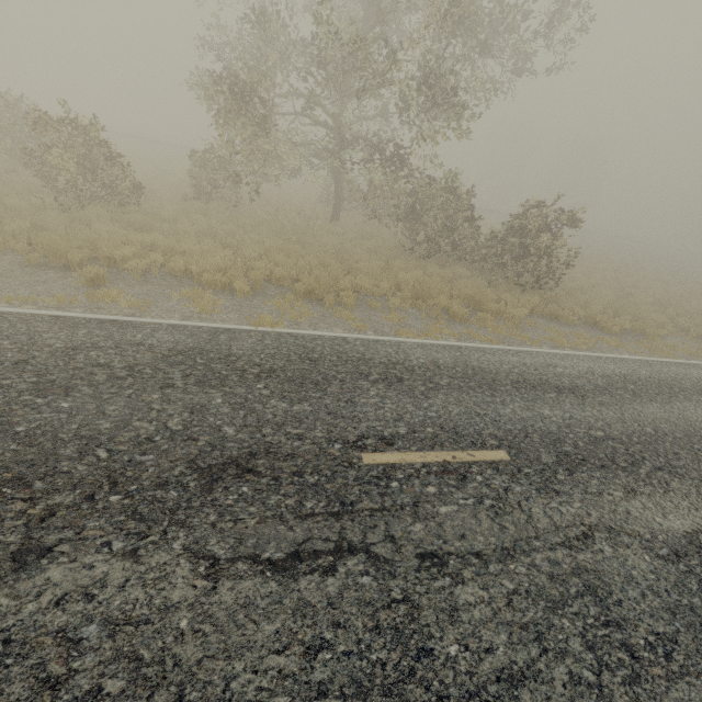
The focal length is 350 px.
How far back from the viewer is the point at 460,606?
3223 mm

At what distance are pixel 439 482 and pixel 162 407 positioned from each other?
146 inches

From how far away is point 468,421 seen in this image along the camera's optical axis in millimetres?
5648

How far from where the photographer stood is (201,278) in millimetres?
9008

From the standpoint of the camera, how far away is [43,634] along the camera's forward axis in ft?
8.19

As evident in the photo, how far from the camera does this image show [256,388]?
17.5 feet

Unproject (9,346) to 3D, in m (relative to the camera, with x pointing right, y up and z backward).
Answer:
(-4.99, 0.07, -5.12)

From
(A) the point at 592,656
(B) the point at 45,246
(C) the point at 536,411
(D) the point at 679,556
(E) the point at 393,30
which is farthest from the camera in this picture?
(E) the point at 393,30

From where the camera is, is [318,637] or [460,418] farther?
[460,418]

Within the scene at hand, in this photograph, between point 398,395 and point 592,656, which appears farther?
point 398,395

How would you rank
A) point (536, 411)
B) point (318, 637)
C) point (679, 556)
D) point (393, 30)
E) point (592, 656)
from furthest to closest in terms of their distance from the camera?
1. point (393, 30)
2. point (536, 411)
3. point (679, 556)
4. point (592, 656)
5. point (318, 637)

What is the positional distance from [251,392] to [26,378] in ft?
9.31

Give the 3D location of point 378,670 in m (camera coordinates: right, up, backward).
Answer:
(0.22, -2.47, -2.71)

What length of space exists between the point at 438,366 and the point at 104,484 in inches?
223

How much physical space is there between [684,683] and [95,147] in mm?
17546

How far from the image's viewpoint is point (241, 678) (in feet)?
8.25

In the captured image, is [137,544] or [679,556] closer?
[137,544]

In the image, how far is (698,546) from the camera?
4367mm

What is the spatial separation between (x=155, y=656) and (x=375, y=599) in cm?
173

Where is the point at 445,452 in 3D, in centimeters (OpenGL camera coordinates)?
(133, -142, -491)

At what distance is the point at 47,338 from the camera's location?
5.47 m

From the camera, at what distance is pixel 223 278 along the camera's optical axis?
879cm
